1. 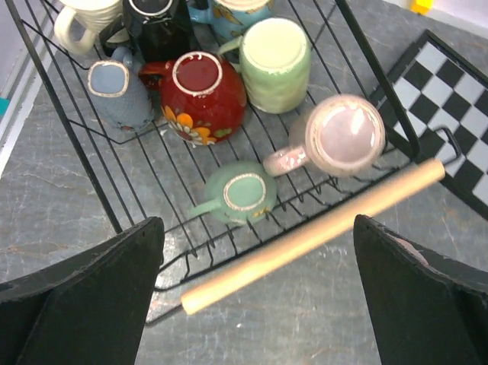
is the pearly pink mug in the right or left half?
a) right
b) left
a) right
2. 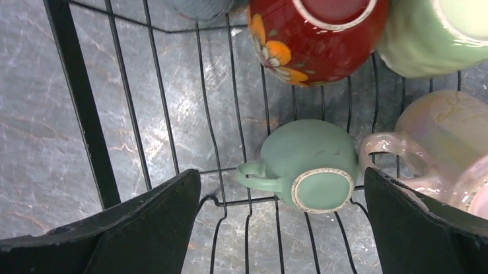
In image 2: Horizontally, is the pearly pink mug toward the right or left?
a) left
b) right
b) right
